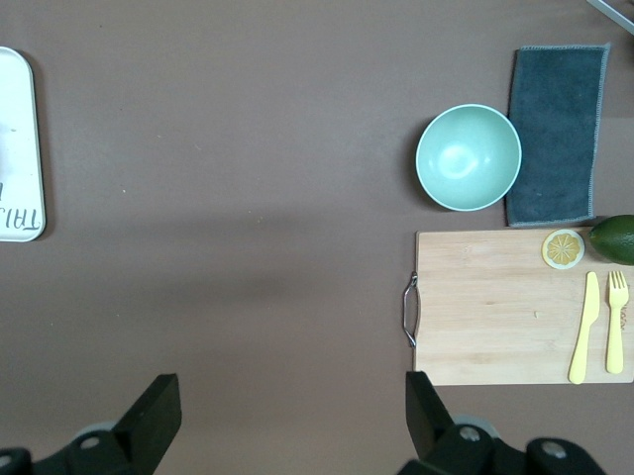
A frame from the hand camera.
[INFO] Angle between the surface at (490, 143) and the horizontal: 38 deg
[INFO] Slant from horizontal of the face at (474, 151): 18 deg
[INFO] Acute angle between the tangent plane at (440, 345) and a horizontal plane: 1 deg
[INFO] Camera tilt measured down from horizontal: 81 deg
